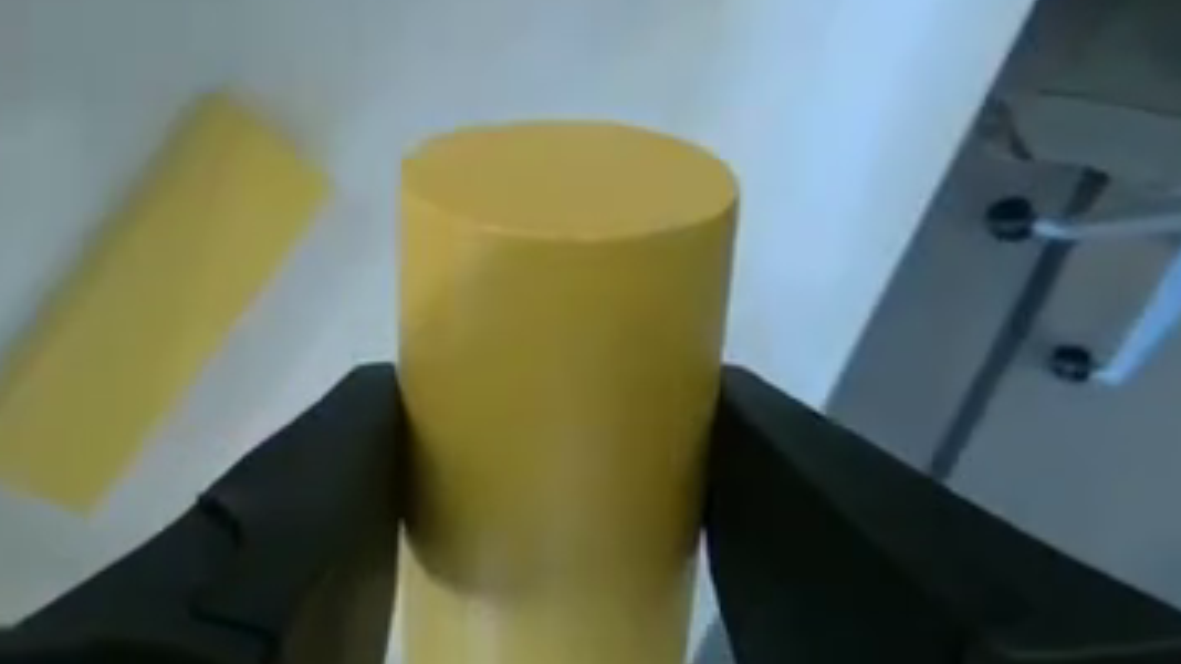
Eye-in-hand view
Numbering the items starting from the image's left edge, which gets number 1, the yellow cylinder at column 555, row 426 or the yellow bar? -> the yellow bar
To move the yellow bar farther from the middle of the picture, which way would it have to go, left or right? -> left
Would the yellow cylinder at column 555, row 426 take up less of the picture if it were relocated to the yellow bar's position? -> yes
